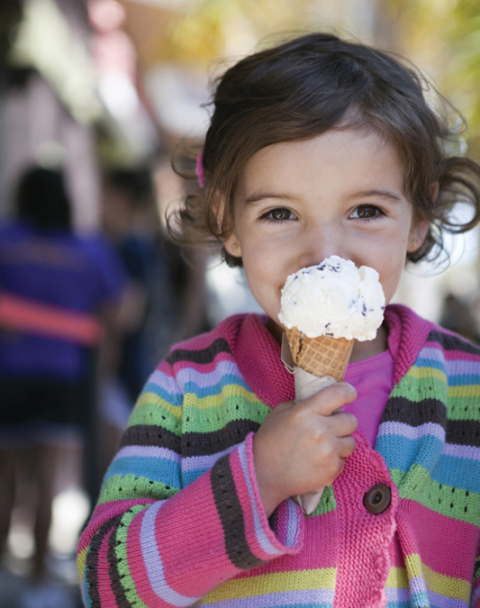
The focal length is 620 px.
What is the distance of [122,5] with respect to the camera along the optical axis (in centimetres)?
829

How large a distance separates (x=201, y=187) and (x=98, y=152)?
786cm

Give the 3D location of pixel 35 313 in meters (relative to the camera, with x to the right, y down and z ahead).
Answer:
(-1.36, 0.07, 4.15)

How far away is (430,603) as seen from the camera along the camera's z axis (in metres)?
1.36

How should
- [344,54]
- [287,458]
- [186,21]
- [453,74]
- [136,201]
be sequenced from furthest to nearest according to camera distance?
[136,201]
[186,21]
[453,74]
[344,54]
[287,458]

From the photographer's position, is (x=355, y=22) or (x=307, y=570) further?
(x=355, y=22)

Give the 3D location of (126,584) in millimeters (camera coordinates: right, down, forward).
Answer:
(-234, 579, 1290)

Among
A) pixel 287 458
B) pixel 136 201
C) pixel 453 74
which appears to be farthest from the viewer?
pixel 136 201

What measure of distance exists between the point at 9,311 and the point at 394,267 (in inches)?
125

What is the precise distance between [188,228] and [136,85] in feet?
30.8

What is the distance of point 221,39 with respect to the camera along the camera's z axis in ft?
17.7

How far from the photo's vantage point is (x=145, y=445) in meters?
1.50

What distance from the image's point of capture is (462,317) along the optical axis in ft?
12.7

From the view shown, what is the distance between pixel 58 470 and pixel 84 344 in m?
1.05

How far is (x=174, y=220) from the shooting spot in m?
2.32

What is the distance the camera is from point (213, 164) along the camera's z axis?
1742 millimetres

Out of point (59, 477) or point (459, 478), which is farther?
point (59, 477)

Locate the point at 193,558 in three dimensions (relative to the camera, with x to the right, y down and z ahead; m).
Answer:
(-0.09, 0.51, 1.26)

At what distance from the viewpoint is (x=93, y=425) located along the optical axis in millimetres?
4383

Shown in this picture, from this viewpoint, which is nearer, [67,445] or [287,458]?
[287,458]

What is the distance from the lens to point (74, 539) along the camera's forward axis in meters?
4.77

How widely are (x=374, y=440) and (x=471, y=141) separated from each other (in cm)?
132

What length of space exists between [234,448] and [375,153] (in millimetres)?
758
